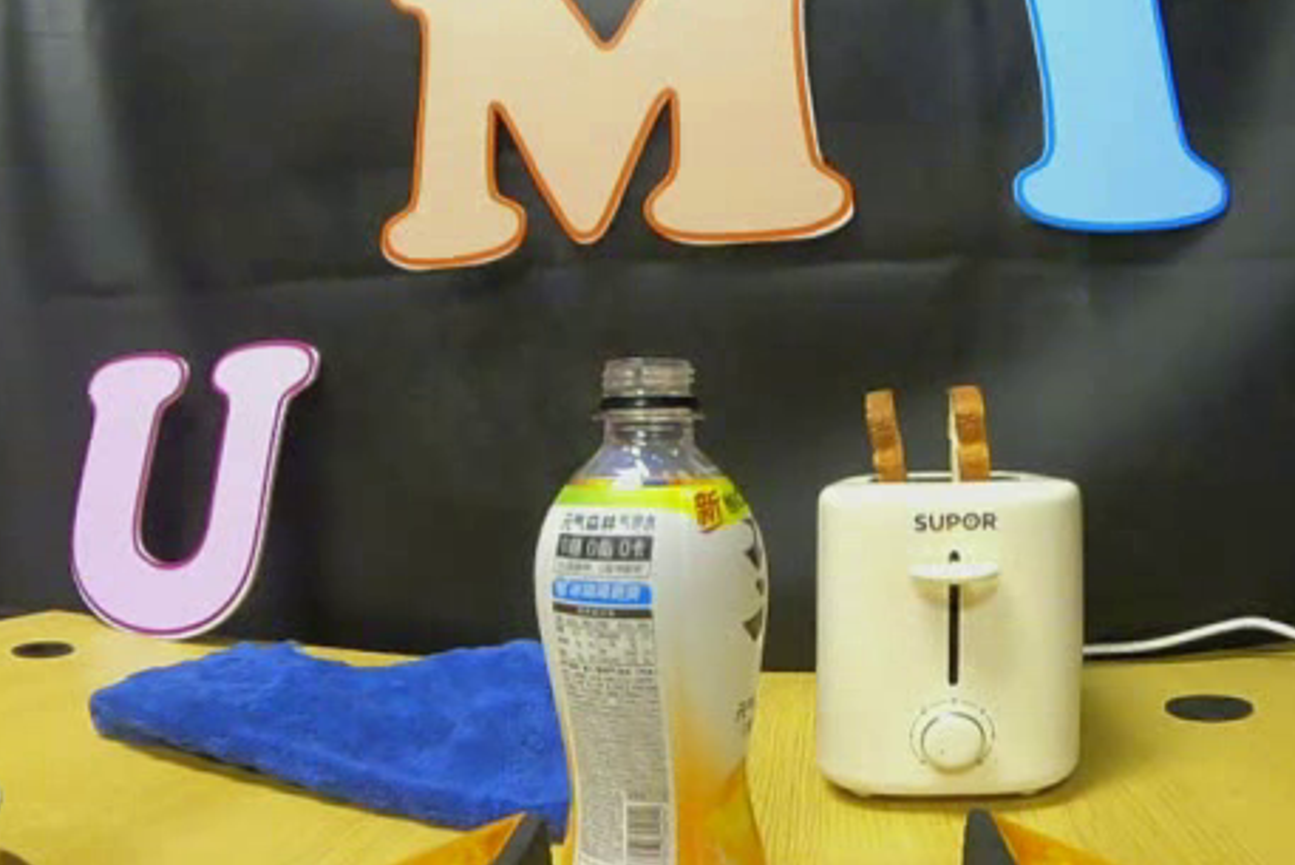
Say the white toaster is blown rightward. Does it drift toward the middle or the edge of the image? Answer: The edge.
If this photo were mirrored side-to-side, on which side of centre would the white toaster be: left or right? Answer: Left.
